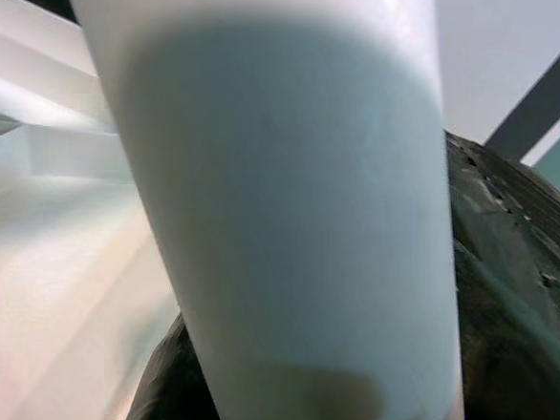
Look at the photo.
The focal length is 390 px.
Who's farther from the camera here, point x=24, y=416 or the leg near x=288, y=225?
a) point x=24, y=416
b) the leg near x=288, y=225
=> a) point x=24, y=416
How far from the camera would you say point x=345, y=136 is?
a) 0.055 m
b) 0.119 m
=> a) 0.055 m
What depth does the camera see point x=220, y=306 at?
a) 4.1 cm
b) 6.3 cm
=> b) 6.3 cm
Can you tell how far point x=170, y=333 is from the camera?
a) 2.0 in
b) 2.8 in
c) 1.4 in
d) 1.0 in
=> b) 2.8 in
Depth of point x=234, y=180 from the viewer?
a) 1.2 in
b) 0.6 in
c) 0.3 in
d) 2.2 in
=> d) 2.2 in
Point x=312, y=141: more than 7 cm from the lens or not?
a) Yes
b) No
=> b) No
